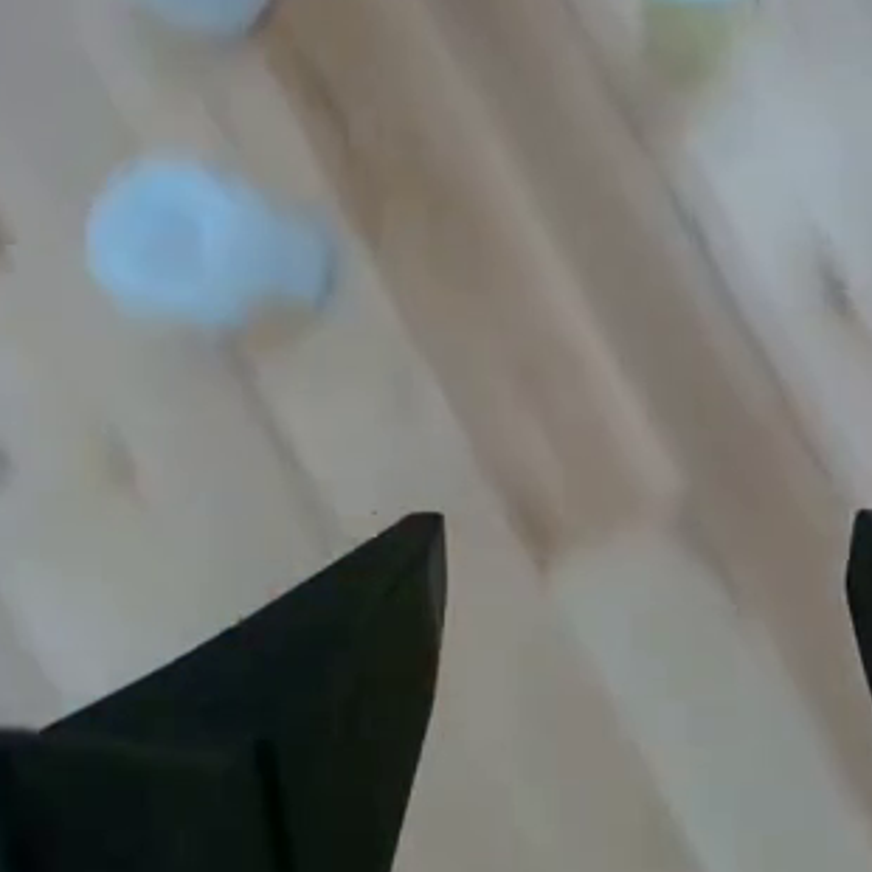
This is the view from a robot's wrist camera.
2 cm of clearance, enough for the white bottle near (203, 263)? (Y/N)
N
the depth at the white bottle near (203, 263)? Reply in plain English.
The white bottle near (203, 263) is at a depth of 18.6 cm.
